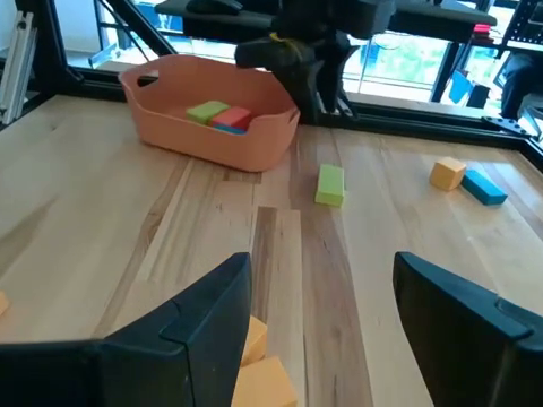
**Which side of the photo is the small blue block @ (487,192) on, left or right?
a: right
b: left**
a

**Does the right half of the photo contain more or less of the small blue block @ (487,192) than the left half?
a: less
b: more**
b

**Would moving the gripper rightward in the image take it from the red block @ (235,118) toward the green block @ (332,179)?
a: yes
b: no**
a

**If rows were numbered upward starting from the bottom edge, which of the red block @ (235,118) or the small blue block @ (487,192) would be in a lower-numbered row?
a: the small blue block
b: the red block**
a

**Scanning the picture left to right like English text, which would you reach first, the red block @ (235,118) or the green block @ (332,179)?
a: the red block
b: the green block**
a

